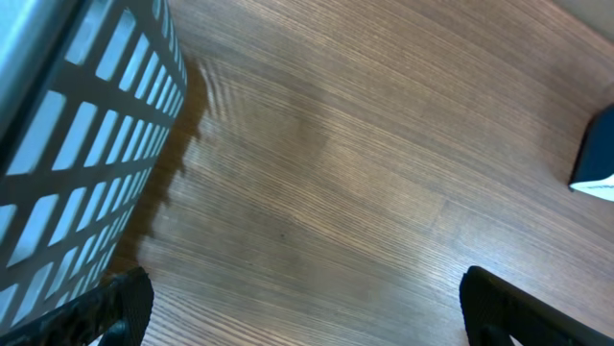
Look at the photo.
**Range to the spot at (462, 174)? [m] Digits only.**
0.372

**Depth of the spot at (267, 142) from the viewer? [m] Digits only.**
0.334

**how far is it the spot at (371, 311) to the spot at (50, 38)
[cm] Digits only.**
37.2

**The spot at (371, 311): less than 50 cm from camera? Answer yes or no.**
Yes

